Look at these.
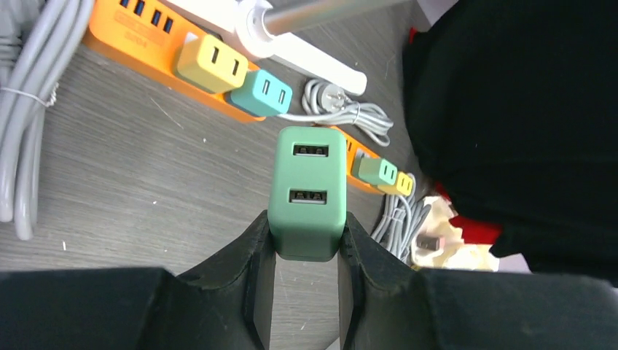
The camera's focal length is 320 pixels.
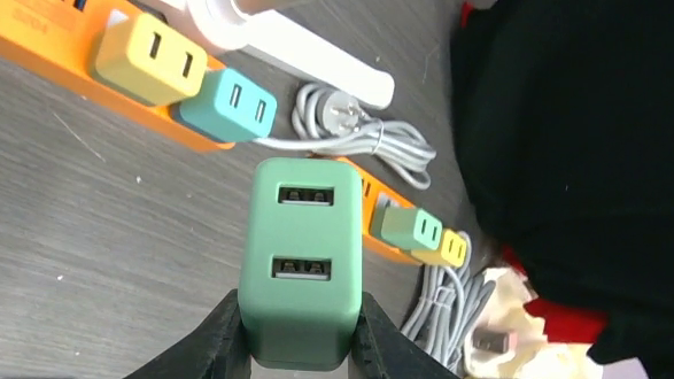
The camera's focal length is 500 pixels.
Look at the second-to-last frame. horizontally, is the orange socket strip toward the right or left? Left
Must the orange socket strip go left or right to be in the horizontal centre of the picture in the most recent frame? Right
